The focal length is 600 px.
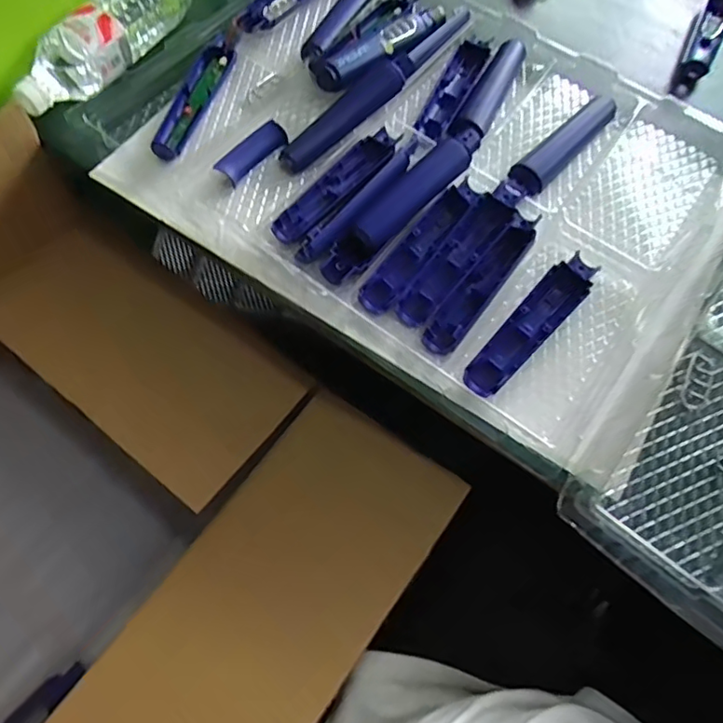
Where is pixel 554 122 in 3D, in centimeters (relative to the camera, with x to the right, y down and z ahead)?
(20.6, -25.6, 63.3)

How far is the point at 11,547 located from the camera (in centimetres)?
64.4

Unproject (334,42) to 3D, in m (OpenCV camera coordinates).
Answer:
(-0.028, -0.342, 0.615)

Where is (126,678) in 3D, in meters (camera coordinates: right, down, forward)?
(-0.202, 0.270, 0.522)

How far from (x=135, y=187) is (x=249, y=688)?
0.458m

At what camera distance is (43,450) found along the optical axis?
65.8 cm

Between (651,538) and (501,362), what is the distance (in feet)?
0.557

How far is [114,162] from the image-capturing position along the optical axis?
565 mm

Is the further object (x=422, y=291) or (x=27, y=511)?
(x=27, y=511)

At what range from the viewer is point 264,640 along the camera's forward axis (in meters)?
0.538

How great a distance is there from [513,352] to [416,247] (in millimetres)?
127

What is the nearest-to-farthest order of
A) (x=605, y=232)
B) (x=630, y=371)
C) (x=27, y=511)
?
(x=630, y=371), (x=605, y=232), (x=27, y=511)

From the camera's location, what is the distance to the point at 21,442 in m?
0.660

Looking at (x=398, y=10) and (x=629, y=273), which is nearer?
(x=629, y=273)

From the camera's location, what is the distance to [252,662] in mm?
532

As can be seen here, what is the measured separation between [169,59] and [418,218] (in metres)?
0.335

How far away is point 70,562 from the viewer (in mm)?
653

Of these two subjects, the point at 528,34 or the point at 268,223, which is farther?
the point at 528,34

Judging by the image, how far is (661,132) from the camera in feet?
2.008

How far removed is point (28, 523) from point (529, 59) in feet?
2.547

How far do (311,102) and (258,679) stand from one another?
21.76 inches

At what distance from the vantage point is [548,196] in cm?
58.5

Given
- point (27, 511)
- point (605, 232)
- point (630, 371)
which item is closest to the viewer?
point (630, 371)
